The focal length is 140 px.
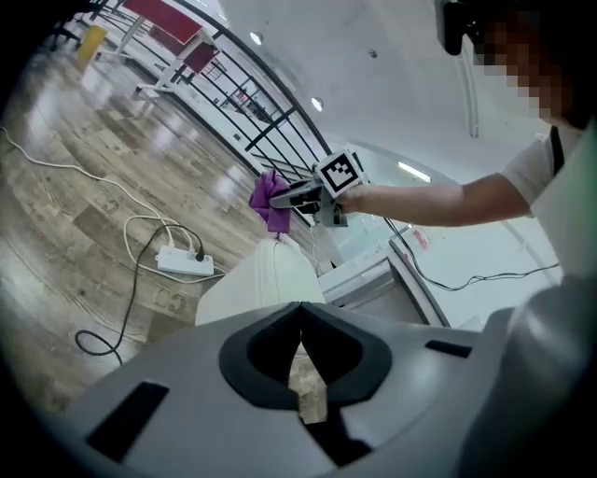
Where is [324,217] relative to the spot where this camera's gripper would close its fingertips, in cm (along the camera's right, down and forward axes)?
(4.7, -9.0, 18.6)

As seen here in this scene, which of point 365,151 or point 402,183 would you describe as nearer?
point 402,183

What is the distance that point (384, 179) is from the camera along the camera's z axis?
13.010 feet

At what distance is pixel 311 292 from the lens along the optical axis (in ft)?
1.07

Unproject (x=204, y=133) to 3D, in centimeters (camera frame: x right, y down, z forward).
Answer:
(-99.2, -108.5, 114.5)

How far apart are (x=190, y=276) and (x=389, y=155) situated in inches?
133.65

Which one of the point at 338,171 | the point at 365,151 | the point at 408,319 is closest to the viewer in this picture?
the point at 338,171

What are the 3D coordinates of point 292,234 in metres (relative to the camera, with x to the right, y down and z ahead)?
(-0.066, -0.002, 1.620)

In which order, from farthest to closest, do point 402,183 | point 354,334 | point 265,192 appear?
point 402,183
point 265,192
point 354,334

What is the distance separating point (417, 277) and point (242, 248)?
3.137 feet

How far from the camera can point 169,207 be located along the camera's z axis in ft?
1.66

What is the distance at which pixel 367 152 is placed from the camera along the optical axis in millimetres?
3973

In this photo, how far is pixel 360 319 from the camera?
0.07 metres

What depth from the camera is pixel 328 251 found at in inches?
107.56

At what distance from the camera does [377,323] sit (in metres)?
0.07

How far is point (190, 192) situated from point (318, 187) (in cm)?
77.7

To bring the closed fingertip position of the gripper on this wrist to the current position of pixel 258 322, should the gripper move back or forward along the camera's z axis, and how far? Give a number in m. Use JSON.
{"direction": "back", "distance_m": 0.038}

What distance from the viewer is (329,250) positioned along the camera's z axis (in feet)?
9.43

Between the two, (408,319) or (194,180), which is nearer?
(194,180)

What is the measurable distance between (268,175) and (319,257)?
1813 millimetres

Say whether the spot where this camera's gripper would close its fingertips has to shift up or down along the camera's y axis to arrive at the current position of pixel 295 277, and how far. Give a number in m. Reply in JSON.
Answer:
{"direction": "down", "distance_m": 0.042}

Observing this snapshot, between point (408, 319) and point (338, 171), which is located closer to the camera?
point (338, 171)

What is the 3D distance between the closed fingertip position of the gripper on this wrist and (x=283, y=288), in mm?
151

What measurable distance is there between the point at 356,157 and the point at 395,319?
4840 mm

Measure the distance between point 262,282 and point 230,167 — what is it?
139.1cm

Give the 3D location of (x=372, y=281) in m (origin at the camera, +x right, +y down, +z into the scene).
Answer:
(0.652, 0.408, 1.123)

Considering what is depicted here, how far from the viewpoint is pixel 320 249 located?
2301 mm
